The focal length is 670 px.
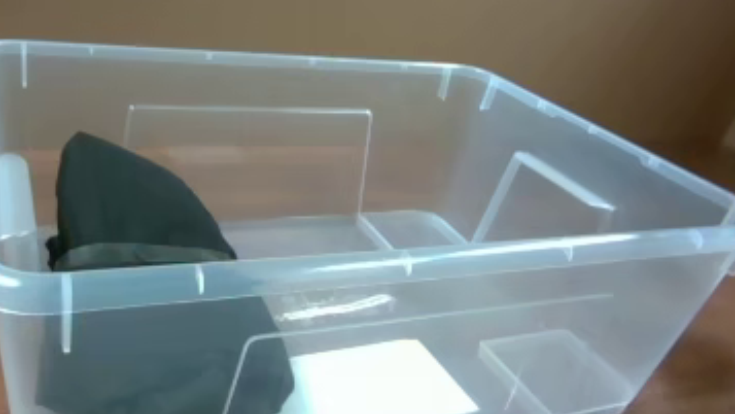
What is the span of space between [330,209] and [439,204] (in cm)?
10.2

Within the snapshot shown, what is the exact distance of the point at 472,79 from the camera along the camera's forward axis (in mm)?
539

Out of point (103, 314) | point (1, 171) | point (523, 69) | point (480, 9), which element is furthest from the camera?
point (523, 69)

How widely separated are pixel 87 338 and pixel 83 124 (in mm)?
253

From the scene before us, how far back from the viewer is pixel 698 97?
37.90 inches

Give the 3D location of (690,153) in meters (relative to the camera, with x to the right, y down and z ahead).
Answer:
(0.426, -0.071, 0.963)

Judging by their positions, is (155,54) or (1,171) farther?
(155,54)

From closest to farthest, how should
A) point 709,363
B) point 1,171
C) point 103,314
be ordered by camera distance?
1. point 103,314
2. point 1,171
3. point 709,363

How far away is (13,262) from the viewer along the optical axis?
0.734ft

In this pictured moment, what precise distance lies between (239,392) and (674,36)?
798 millimetres

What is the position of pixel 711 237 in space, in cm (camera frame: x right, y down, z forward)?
(15.9, 1.5, 33.7)

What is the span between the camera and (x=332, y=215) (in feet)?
1.80

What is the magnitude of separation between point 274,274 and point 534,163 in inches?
12.17

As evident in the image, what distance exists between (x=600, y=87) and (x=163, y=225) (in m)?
0.66

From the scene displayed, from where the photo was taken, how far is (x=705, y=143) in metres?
1.02

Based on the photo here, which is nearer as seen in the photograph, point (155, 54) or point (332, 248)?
point (155, 54)

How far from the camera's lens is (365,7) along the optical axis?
2.133 feet

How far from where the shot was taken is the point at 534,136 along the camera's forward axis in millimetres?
495

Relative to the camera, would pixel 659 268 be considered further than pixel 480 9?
No

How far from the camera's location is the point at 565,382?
37.9cm

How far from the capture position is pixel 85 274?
0.19m

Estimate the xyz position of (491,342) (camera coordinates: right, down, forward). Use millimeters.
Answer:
(56, 64, 322)

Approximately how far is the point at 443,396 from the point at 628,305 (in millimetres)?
104
